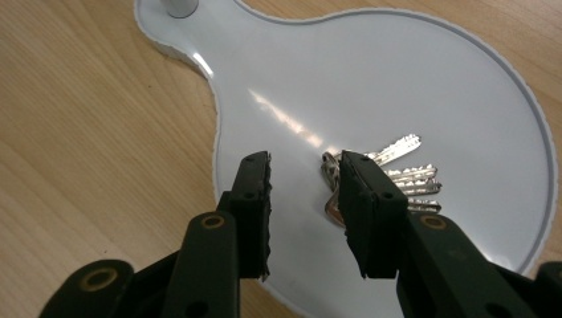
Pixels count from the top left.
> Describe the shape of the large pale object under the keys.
It is broad and rounded, narrowing to a neck at the upper left.
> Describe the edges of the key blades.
The key blades have jagged, notched edges.
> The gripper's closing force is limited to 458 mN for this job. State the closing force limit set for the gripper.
458 mN
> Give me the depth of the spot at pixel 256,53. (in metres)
0.166
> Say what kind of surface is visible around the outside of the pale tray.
It is a light brown surface with a wood grain look.
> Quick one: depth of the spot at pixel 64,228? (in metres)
0.173
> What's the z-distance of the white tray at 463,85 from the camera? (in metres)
0.152
